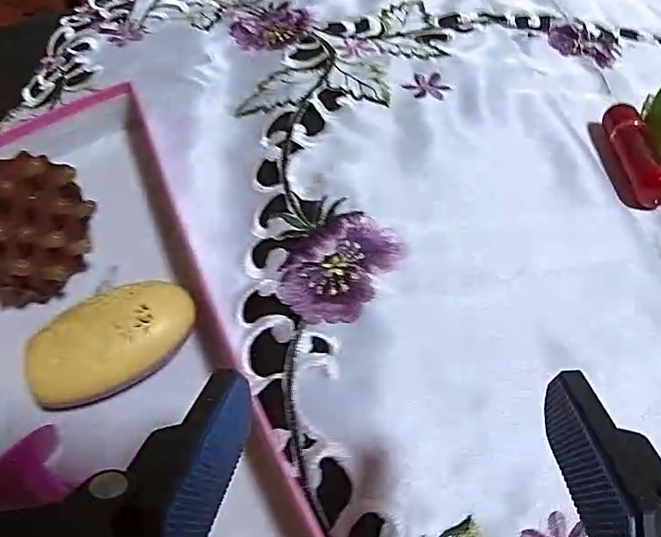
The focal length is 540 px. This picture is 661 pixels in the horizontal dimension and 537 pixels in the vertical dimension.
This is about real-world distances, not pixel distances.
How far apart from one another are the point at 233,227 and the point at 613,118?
229mm

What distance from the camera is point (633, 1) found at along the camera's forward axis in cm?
41.5

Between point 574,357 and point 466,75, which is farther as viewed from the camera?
point 466,75

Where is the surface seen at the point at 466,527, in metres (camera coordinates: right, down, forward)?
(0.045, 0.092, 0.171)

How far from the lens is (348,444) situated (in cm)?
19.3

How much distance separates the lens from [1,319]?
22.6cm

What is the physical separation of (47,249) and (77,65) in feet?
0.653

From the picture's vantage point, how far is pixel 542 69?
335mm

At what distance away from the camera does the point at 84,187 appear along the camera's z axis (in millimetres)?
271

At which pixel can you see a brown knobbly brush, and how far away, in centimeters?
(36, 231), 20.9 centimeters

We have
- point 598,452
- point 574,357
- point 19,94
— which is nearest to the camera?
point 598,452

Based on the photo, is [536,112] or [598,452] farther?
[536,112]

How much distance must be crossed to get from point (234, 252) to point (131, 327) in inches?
2.78

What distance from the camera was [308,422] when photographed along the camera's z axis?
19.9 cm

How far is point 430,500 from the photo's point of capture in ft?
0.585

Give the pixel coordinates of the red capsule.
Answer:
(636,158)

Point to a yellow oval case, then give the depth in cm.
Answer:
(111, 342), 19.0 cm

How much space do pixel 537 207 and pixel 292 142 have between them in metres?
0.134

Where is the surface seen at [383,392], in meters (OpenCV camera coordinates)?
(0.020, 0.048, 0.205)

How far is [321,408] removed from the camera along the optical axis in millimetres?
202
